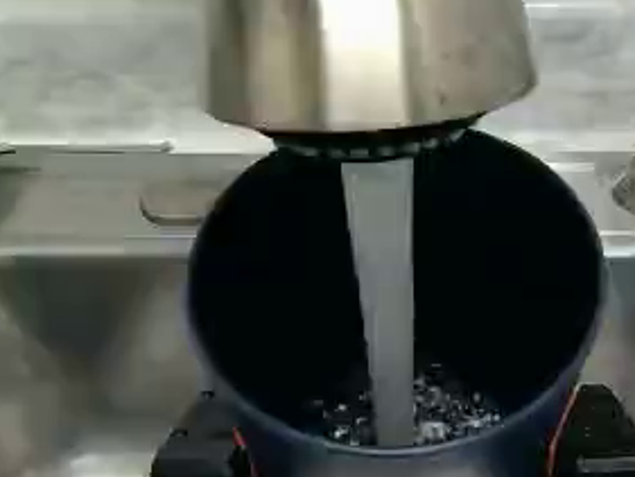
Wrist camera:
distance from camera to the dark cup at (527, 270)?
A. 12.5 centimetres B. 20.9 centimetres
A.
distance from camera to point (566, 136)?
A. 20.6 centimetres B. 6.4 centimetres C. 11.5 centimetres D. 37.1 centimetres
D.
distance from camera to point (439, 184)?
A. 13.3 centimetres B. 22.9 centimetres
A.
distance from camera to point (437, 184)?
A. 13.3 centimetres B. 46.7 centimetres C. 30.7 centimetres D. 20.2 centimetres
A.
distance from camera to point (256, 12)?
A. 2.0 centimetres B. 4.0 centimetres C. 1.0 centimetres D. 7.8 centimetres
D.
